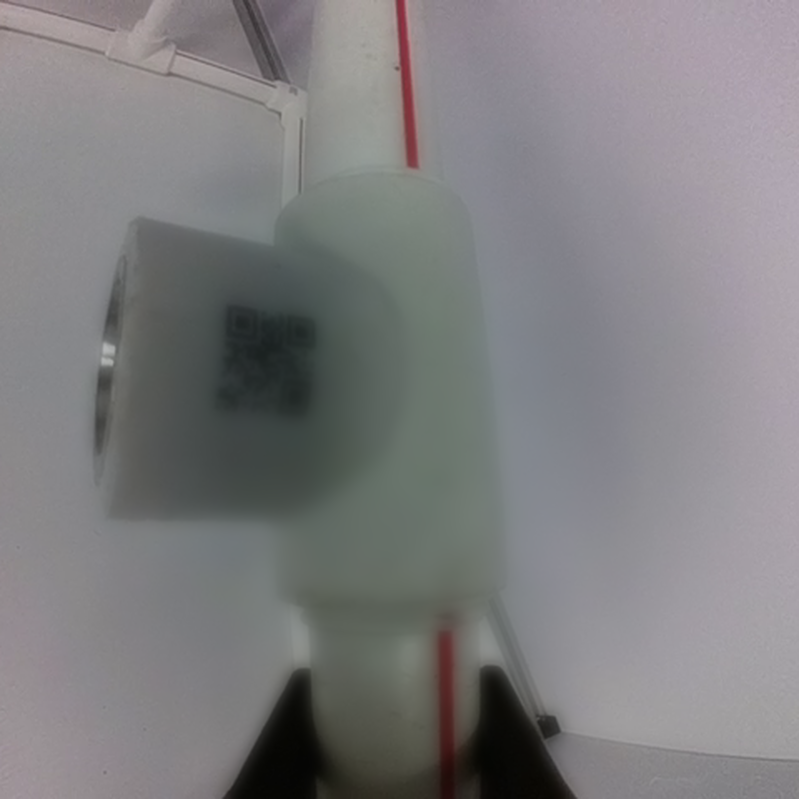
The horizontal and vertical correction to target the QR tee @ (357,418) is 0.3 inches to the left and 2.3 inches up.
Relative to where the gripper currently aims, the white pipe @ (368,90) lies 0.3 inches to the left and 3.8 inches up.
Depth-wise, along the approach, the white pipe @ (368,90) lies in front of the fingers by 1.6 inches.
